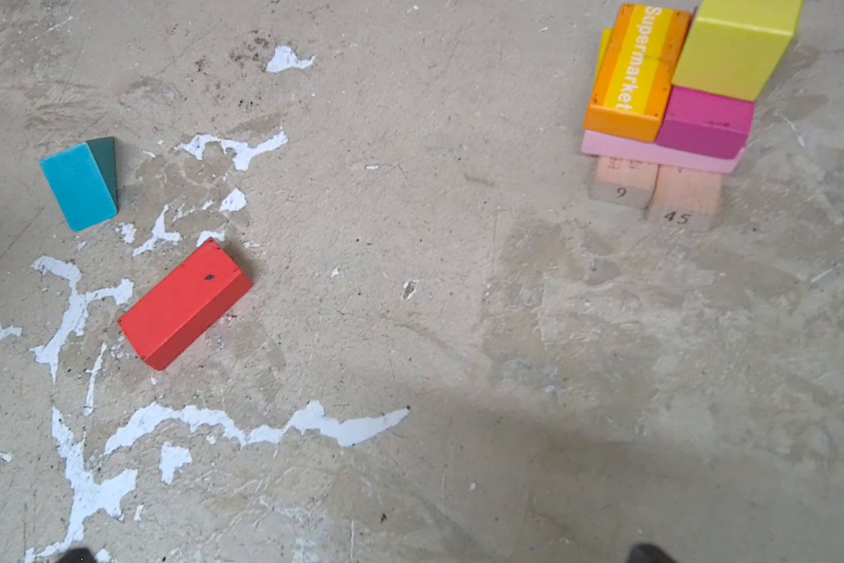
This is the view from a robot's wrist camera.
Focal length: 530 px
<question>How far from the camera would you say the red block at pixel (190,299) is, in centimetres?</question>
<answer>25.1cm.</answer>
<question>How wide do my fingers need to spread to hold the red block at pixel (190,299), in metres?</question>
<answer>0.032m.</answer>
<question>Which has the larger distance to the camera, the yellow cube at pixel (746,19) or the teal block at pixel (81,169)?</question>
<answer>The teal block.</answer>
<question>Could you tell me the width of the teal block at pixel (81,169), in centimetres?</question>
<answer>3.5cm.</answer>
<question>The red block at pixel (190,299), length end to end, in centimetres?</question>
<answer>6.0cm.</answer>
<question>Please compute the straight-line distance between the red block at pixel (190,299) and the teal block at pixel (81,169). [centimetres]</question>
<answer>10.9cm.</answer>
